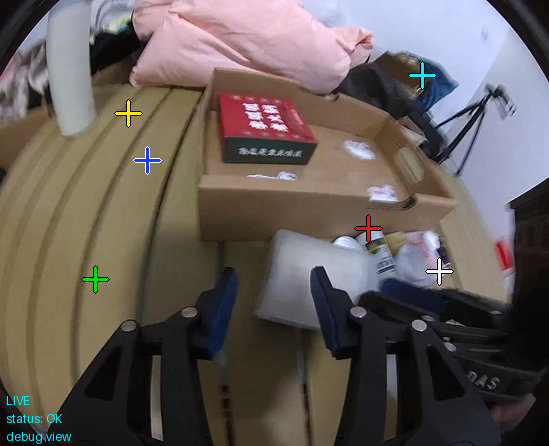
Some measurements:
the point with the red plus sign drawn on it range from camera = 7.7 inches
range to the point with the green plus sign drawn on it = 4.5 inches
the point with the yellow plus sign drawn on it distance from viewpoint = 8.9 inches
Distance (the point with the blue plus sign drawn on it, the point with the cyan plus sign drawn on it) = 28.4 inches
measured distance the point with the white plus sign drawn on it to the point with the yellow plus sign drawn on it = 18.5 inches
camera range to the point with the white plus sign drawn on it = 7.7 inches
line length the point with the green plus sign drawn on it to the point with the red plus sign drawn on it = 9.7 inches
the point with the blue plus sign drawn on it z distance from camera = 7.5 inches
